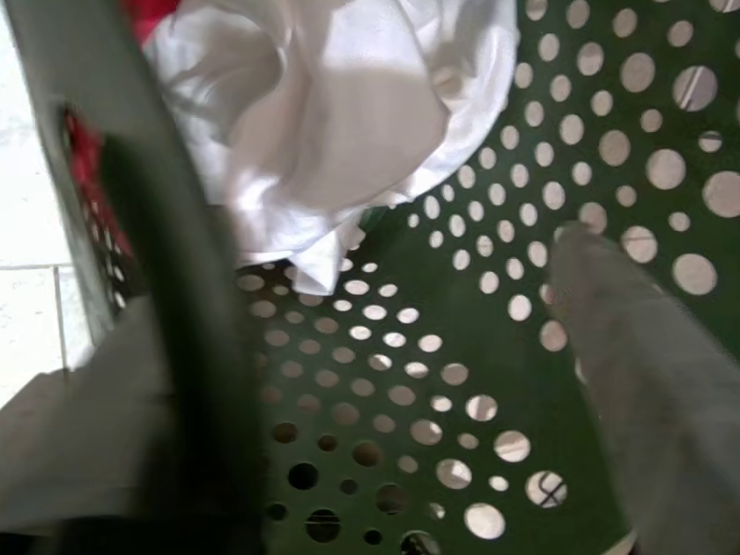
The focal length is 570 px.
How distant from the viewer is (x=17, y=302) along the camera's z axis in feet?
1.419

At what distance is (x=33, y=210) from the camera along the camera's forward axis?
402 mm

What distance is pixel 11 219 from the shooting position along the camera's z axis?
1.308 ft

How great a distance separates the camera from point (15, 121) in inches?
14.44

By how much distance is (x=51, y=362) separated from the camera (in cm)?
46.9
